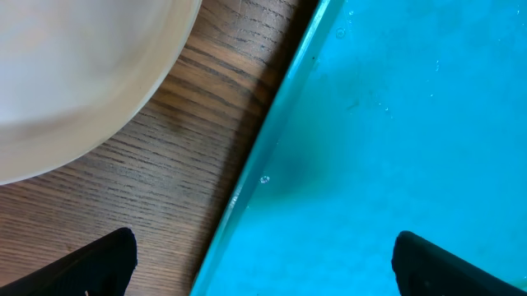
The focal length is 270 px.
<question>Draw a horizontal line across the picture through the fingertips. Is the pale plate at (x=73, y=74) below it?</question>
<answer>No.</answer>
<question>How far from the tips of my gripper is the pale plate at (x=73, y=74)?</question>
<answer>About 9.9 centimeters.</answer>
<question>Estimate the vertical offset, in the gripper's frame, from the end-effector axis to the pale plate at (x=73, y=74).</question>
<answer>5.2 centimeters up.</answer>
